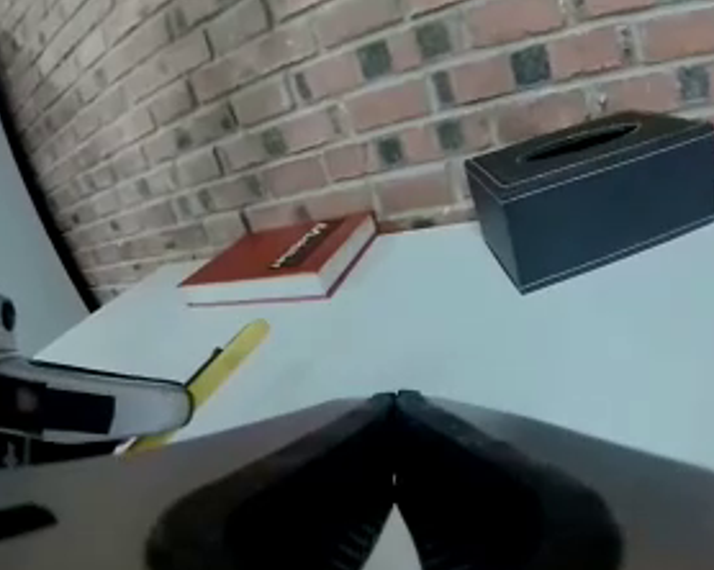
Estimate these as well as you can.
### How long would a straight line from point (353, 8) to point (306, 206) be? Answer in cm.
about 28.8 centimeters

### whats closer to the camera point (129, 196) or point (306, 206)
point (306, 206)

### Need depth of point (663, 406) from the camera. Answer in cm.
about 17.3 centimeters

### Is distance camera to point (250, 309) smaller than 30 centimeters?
no

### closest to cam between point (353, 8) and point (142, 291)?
point (353, 8)

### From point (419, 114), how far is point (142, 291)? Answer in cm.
about 59.0 centimeters

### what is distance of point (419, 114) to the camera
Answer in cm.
about 42.7 centimeters

